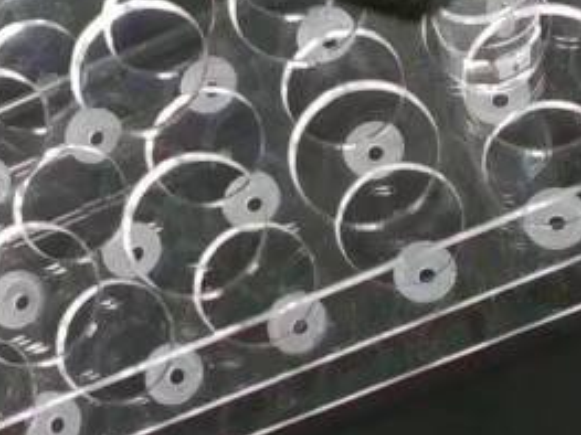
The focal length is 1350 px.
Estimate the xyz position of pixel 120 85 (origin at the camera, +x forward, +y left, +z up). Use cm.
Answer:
(25.9, 3.3, 2.6)

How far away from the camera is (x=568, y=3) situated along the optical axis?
244 millimetres

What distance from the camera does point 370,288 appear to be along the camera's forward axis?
239 millimetres

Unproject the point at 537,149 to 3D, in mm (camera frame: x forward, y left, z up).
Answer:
(239, -43, 12)

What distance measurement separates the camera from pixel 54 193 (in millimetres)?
255

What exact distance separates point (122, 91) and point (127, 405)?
0.198ft

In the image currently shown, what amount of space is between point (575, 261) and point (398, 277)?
3.0cm

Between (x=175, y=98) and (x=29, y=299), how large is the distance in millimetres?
47

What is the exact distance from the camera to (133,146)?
0.836 ft

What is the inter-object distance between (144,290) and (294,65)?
2.00 inches

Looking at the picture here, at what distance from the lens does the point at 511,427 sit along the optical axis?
23.1cm

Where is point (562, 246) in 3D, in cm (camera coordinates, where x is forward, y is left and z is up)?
(23.4, -4.6, -0.5)

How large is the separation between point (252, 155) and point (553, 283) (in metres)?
0.059

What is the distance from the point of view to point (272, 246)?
244mm

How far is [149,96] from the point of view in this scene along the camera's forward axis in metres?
0.257

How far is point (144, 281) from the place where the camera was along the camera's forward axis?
24.7 cm

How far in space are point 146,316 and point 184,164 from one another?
0.097 feet

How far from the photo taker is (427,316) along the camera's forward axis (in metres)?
0.237
